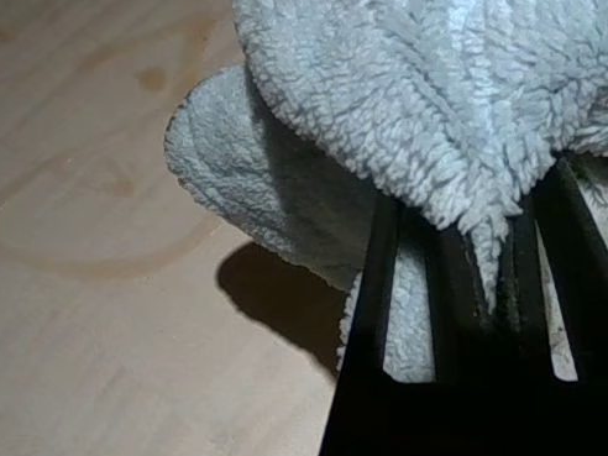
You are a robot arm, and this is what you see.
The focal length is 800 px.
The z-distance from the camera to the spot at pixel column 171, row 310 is 0.301 m.
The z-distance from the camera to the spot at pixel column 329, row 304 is 0.293 m.
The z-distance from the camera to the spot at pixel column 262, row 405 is 0.285 m.
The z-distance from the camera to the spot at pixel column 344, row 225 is 0.154 m.
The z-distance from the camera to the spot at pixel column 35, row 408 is 0.298 m.
